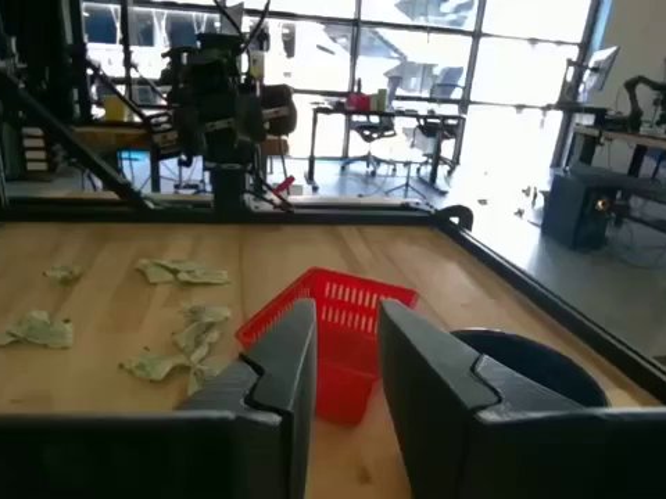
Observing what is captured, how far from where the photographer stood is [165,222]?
727mm

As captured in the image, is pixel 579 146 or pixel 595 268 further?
pixel 579 146

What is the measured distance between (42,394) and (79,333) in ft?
0.29

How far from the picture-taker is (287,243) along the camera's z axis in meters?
0.68

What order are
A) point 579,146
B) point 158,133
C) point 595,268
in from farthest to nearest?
1. point 579,146
2. point 595,268
3. point 158,133

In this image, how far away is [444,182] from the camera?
4.43m

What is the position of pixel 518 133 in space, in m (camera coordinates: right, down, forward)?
(1.744, -1.095, 4.320)

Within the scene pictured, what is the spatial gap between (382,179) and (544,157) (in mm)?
1501

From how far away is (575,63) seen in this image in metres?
3.72

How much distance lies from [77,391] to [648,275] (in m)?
3.47

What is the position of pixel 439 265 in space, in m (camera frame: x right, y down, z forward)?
(0.149, 0.022, 0.647)

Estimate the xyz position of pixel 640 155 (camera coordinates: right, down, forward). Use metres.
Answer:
(2.292, -0.700, 3.437)

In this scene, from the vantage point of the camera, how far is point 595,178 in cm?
325.7

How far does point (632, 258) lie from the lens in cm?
328.8

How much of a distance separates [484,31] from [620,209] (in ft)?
6.58

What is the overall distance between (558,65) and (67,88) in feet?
13.24

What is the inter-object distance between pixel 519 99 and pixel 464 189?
100.6cm

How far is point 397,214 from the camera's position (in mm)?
815

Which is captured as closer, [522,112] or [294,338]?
[294,338]

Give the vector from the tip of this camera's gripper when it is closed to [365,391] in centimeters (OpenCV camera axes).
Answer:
(1.6, 8.0, 20.5)

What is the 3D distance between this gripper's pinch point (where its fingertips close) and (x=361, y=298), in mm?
340

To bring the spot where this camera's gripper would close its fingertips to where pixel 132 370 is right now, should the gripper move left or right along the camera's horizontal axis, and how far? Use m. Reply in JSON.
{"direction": "left", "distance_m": 0.173}

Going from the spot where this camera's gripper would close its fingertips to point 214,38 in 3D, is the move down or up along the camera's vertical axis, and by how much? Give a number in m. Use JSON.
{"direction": "up", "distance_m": 0.289}

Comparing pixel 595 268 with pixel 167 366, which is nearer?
pixel 167 366

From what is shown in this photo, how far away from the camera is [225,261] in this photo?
600 mm

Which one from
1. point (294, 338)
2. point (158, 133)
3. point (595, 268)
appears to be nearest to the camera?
point (294, 338)

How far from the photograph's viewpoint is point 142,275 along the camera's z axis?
53.8cm
